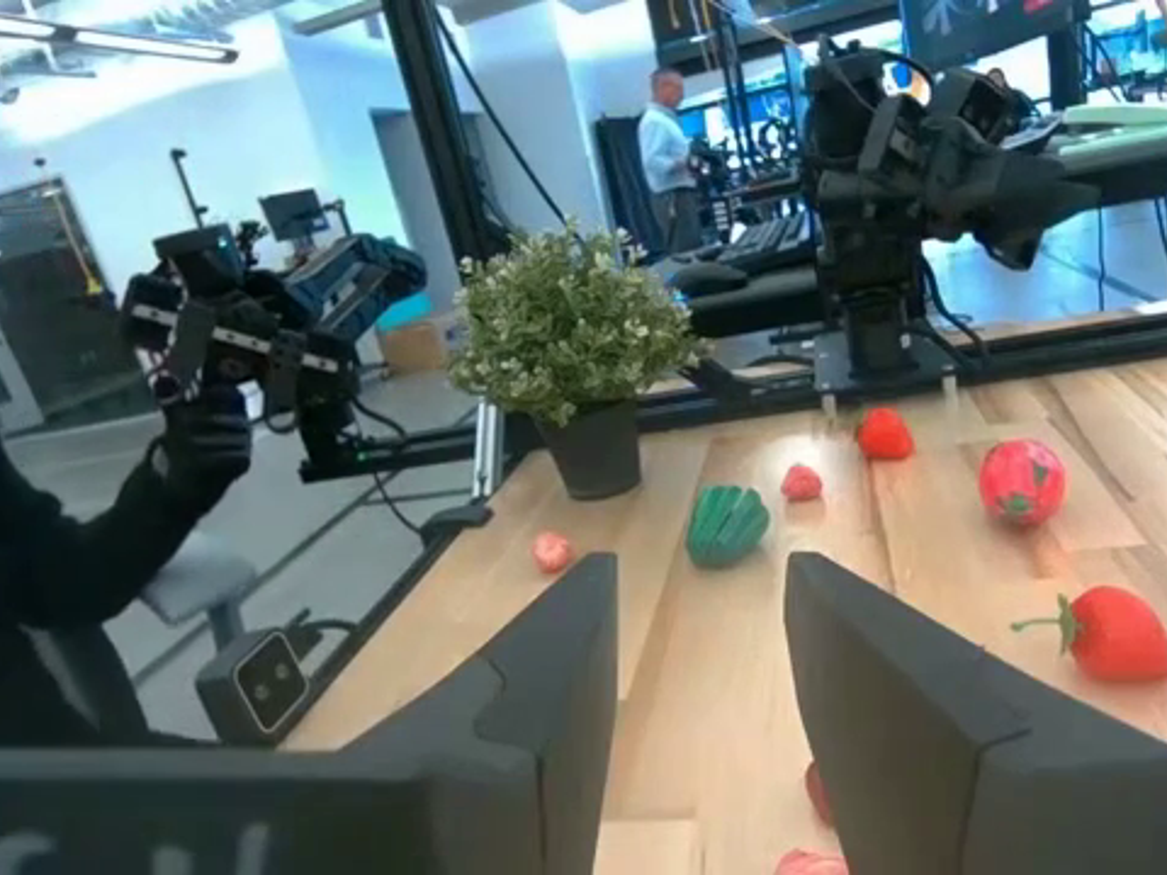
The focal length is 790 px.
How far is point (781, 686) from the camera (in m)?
0.382
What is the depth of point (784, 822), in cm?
30.5
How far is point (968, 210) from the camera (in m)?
0.526
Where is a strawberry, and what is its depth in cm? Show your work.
Location: (1117, 642)
Edges: (1081, 667), (1126, 592)
Span in the image = √((1126 − 1081)² + (667 − 592)²) = 87 px
Physical span ≈ 3.8 cm
Depth = focal length × physical span ÷ span in the image = 790 × 3.8 ÷ 87 = 34.5 cm
